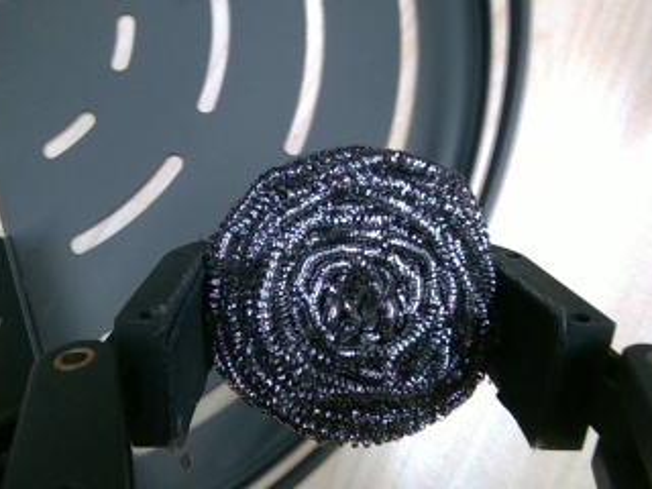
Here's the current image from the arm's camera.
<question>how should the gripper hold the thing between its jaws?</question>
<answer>gently but firmly, it's squishy</answer>
<question>Which of point column 536, row 166 and point column 465, row 353 is the camera farther from?</question>
<answer>point column 536, row 166</answer>
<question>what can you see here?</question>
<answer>a metal scourer, black gripper jaws, a dark slotted round tray, a pale wooden surface</answer>
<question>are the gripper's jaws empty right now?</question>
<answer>no, they're holding something</answer>
